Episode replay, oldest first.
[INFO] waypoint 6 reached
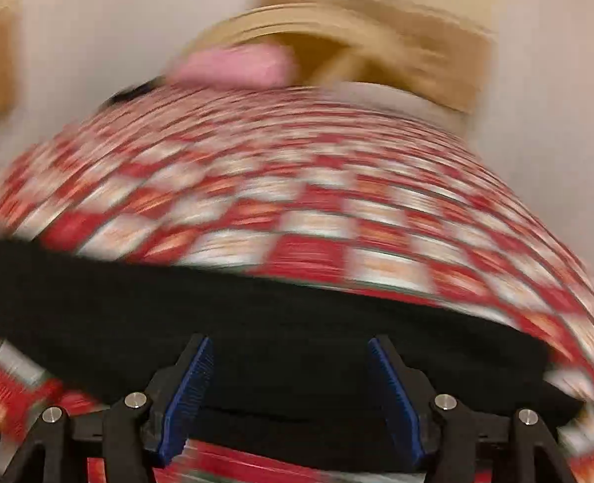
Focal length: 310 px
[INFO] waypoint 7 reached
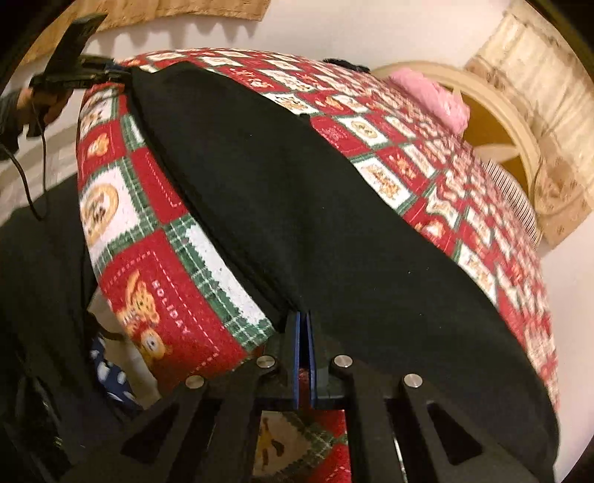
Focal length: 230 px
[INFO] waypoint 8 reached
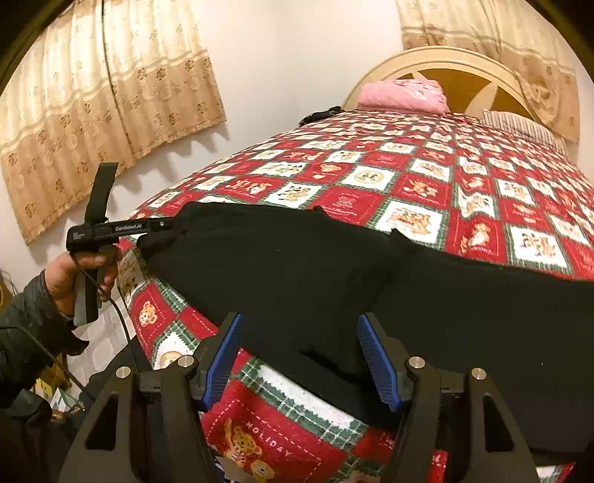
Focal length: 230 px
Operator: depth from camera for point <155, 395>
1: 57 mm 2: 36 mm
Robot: 1: 57 mm
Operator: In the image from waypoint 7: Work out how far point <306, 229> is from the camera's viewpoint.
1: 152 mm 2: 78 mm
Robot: 1: 152 mm
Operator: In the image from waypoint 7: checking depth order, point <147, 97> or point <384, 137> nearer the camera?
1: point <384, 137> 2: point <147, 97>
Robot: 2: point <147, 97>
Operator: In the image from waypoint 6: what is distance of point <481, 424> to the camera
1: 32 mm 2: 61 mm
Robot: 2: 61 mm
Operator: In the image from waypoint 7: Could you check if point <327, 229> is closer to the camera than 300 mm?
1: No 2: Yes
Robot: 2: Yes
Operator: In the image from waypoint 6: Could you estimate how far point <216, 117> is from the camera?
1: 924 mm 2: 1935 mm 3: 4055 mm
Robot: 1: 924 mm
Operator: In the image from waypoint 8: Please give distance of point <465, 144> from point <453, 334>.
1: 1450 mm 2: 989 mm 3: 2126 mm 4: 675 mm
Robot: 4: 675 mm
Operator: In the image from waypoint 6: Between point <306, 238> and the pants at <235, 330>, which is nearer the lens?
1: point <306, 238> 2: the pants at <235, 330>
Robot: 2: the pants at <235, 330>
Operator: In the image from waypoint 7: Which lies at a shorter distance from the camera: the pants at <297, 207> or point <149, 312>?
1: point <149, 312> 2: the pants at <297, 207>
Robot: 1: point <149, 312>
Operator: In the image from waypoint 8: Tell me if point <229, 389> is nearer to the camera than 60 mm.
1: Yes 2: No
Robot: 2: No
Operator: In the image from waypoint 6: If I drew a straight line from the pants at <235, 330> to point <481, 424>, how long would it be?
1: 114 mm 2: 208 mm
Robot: 2: 208 mm
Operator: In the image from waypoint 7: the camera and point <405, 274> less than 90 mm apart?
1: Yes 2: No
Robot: 2: No
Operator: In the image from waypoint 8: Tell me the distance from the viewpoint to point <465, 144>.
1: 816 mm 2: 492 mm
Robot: 2: 492 mm
